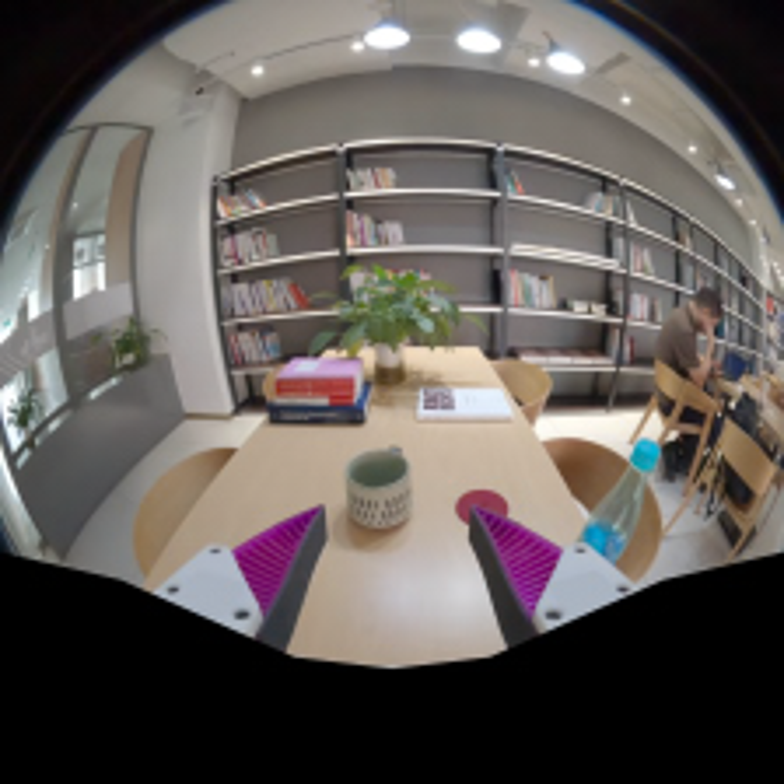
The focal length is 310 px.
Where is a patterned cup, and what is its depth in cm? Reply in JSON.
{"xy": [379, 491], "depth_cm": 38.9}
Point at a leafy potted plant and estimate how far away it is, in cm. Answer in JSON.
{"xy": [393, 313], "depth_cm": 77.5}
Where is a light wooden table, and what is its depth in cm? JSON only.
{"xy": [393, 526], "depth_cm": 43.1}
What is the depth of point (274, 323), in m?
2.419
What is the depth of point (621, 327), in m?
1.904
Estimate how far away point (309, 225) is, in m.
2.070
